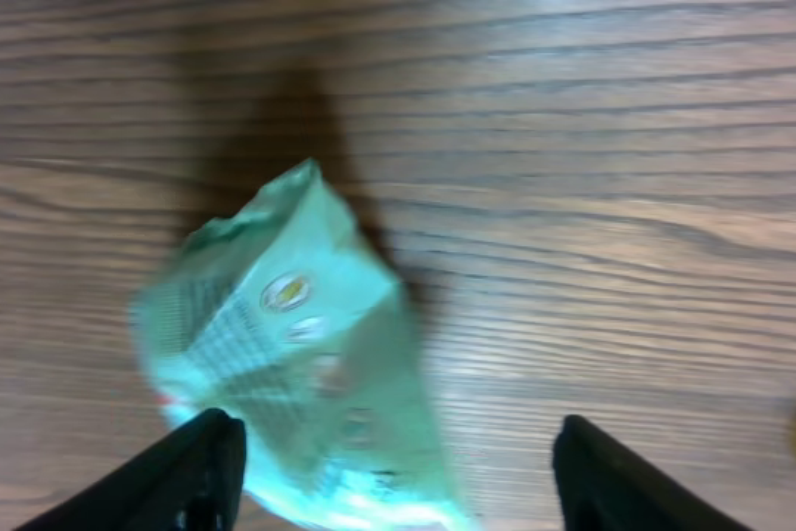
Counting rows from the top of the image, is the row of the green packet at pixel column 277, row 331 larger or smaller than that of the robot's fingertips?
smaller

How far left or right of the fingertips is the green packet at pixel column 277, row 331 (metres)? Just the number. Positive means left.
0.027

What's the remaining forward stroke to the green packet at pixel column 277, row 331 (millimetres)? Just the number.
25

